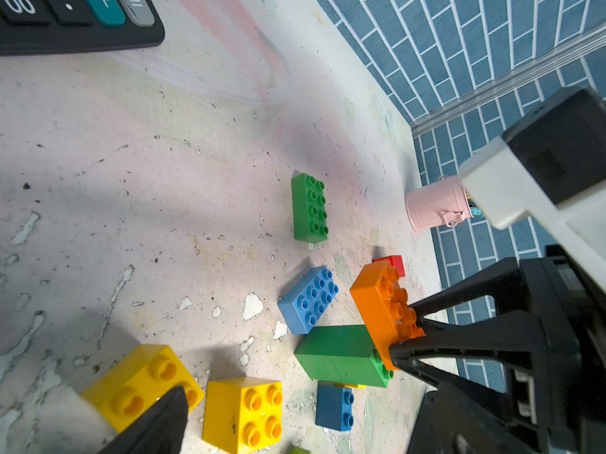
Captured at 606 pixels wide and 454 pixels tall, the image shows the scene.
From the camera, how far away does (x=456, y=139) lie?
2.471 ft

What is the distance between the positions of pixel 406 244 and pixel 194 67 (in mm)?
452

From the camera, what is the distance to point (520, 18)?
0.548 metres

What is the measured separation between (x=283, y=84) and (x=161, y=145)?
0.183 metres

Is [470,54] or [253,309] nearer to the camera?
[253,309]

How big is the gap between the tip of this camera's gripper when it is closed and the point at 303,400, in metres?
0.153

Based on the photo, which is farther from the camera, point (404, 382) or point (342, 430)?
point (404, 382)

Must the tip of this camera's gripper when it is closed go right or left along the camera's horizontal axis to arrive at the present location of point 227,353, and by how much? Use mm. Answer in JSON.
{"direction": "left", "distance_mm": 56}

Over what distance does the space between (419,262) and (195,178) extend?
1.669ft

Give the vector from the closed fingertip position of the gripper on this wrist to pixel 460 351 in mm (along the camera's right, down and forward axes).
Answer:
(80, 5, 35)

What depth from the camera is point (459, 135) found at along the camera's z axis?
0.750m

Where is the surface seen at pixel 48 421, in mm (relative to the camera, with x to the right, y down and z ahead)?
(-112, 80, 109)

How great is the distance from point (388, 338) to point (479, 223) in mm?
678

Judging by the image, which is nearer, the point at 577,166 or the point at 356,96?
the point at 577,166

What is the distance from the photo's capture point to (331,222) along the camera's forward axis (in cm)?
32.0

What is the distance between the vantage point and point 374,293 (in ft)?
0.489

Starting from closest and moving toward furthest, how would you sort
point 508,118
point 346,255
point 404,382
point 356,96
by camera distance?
point 346,255, point 404,382, point 356,96, point 508,118

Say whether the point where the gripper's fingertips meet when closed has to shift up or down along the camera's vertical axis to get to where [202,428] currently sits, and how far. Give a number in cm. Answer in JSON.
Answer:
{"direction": "down", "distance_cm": 6.1}

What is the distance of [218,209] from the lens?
202 mm

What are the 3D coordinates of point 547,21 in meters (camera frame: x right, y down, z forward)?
(0.530, -0.414, 0.562)

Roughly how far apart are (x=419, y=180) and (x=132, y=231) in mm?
722

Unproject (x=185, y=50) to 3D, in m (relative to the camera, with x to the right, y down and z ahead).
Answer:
(-0.094, -0.132, 0.217)

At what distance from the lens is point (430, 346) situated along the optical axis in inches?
5.31

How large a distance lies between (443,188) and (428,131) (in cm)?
37.3

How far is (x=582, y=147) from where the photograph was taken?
79 millimetres

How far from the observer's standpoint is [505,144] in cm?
9.4

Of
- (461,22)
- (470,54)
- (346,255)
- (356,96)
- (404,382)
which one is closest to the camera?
(346,255)
